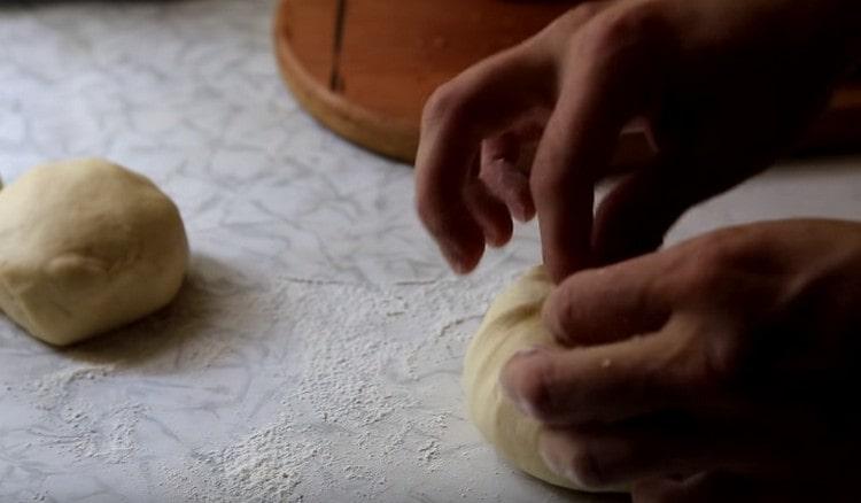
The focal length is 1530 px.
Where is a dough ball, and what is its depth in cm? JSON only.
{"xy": [487, 368], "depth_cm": 56.6}
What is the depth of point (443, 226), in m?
0.506
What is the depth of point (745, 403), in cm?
41.9
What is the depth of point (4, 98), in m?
0.791
